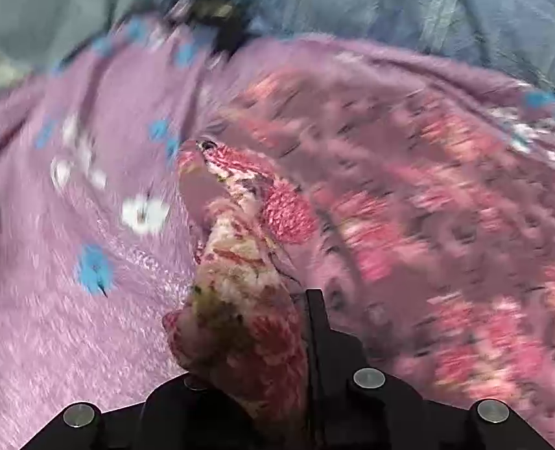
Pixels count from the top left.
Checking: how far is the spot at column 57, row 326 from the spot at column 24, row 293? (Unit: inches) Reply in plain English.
About 1 inch apart.
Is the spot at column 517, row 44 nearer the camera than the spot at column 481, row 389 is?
no
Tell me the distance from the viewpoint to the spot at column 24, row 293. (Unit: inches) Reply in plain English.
Maybe 7 inches.
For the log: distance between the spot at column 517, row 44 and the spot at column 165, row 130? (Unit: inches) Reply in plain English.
Roughly 15 inches.
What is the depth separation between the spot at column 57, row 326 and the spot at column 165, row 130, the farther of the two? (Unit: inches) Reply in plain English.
Depth difference is 4 inches.
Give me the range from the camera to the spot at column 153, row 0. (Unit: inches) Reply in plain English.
Somewhere near 15 inches.
